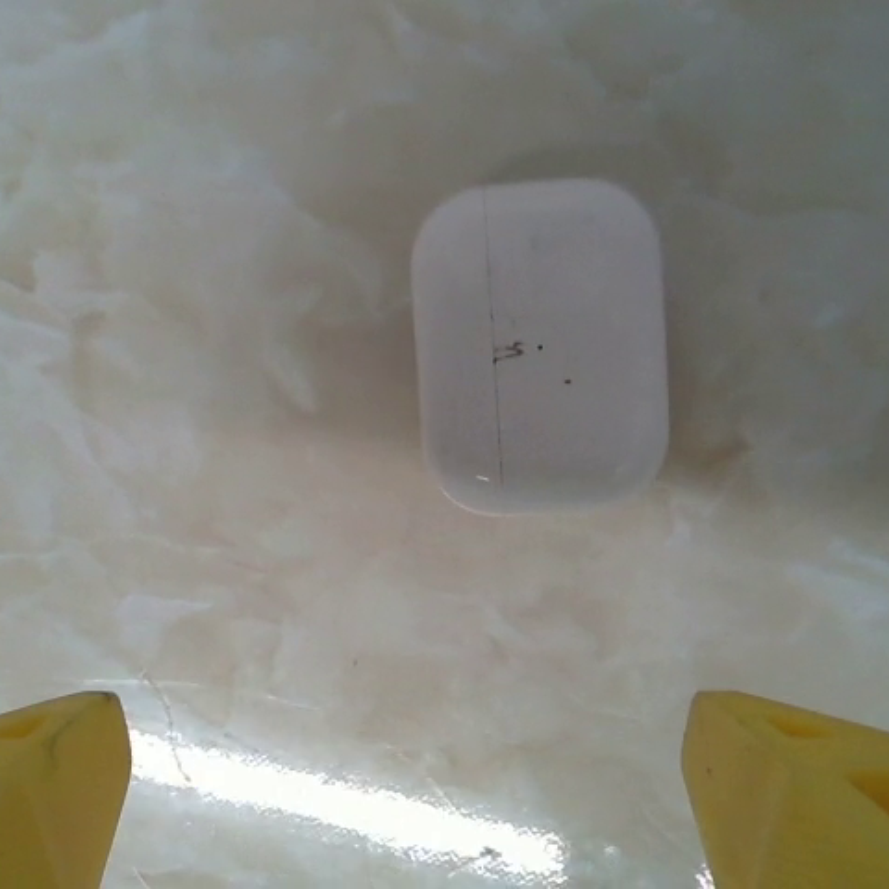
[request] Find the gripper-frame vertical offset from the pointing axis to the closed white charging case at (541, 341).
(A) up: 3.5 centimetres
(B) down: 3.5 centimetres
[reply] (A) up: 3.5 centimetres
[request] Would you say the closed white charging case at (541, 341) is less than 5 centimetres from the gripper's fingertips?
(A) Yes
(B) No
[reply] (B) No
